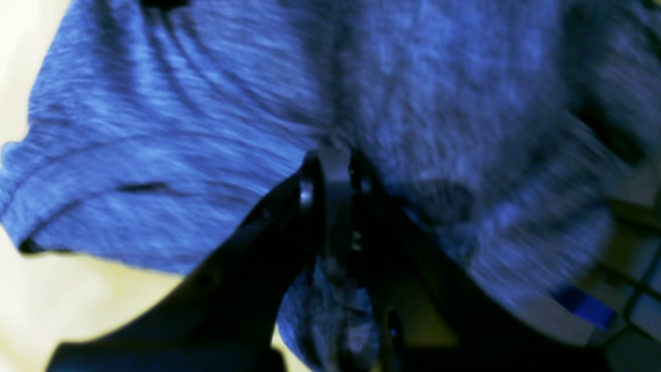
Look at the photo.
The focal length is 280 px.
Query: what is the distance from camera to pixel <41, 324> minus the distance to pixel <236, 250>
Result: about 0.097 m
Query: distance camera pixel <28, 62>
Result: about 0.136 m
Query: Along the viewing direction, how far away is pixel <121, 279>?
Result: about 0.157 m
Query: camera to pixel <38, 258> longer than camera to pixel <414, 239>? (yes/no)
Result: yes
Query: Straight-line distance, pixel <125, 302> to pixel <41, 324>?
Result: about 0.061 m
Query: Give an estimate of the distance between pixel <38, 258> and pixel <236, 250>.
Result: about 0.172 m
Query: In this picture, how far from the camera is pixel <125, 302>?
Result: about 0.160 m
